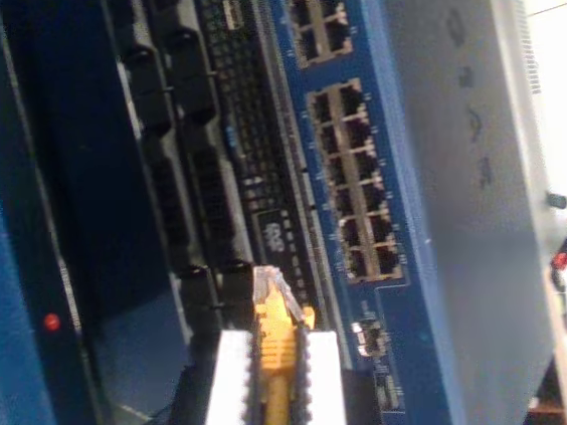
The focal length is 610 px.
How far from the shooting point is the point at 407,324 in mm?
270

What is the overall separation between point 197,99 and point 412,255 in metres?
0.123

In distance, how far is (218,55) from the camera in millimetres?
282

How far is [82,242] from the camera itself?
393 millimetres

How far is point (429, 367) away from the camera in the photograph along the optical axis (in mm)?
268

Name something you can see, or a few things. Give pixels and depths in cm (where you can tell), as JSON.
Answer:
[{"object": "black module", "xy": [218, 176], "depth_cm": 29.0}, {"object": "thin yellow-orange network cable", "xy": [276, 342]}]

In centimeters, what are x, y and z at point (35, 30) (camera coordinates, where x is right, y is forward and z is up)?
(-14.5, 36.1, 10.6)

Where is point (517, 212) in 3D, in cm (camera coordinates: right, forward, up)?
(15.6, 41.0, 0.0)

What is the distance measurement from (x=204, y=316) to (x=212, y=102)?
109 millimetres

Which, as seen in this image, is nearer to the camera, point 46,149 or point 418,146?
point 418,146

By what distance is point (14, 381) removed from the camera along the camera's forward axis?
390 mm

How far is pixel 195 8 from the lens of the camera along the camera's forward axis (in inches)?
11.12

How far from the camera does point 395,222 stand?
26.4 centimetres

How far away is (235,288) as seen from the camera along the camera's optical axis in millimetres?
302

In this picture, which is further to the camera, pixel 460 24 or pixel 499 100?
pixel 499 100

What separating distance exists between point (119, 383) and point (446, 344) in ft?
0.882

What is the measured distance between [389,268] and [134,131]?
0.489 feet
